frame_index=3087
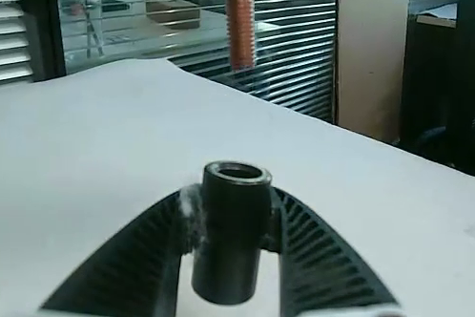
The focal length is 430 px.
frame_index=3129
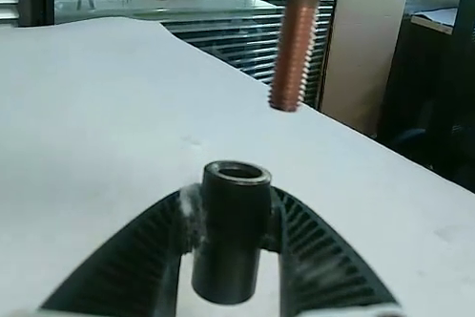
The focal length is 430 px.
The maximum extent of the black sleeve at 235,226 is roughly 4.2cm.
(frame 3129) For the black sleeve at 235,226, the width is 2.0cm.
